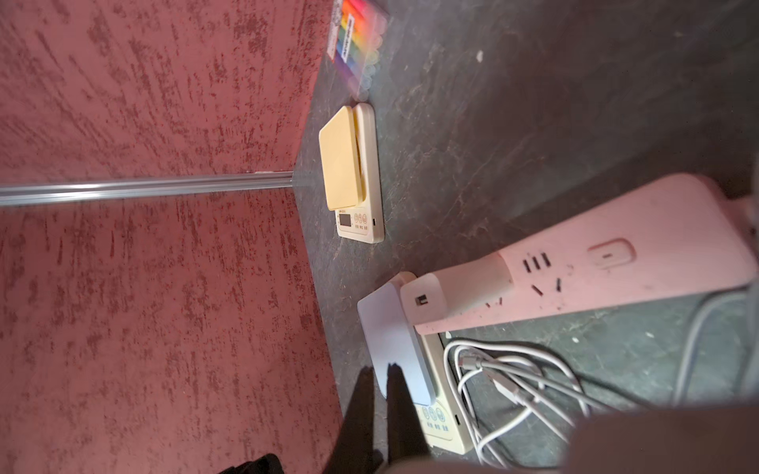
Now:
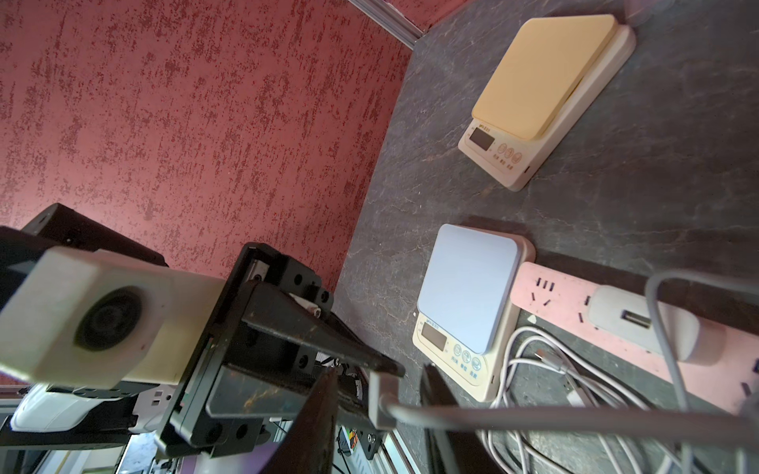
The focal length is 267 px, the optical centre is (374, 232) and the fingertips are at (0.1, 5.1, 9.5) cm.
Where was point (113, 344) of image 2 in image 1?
out of view
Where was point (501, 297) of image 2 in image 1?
[410, 336]
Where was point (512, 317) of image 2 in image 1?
[433, 347]
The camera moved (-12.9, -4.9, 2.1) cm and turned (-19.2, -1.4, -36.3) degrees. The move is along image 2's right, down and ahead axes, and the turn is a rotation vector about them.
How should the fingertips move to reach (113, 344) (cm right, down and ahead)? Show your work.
Match in image 1: out of view, so can't triangulate
Depth ≈ 9.0 cm
Right of the camera ≈ -8.8 cm
Down from the camera ≈ 3.5 cm
From the fingertips = (right, down, depth) - fingertips = (-8.8, 3.5, 9.0) - (0.1, 5.1, 9.5) = (-8.9, -1.6, -0.5) cm
Is that point where the fingertips would close? no
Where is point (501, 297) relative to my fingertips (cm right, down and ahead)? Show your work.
Match in image 1: (410, 336)
Lens distortion: small
With the camera's turn undone = (410, 336) rotated by (19.2, 1.4, 36.3) degrees = (376, 250)
Disparity in x = 376 - 501 = -125 px
Pixels from centre = 376 - 374 = 2 px
Depth = (focal length × move right - pixels from centre × move ahead) / disparity = (267 × (-12.9) - 2 × 2.1) / (-125) = (-3444.3 - 4.2) / (-125) = -3448.5 / (-125) = 27.6 cm
Right of the camera ≈ 13.1 cm
Down from the camera ≈ 6.3 cm
From the fingertips = (right, down, depth) - fingertips = (13.1, 6.3, 27.6) - (0.1, 5.1, 9.5) = (13.0, 1.2, 18.1) cm
Is that point where the fingertips would close? no
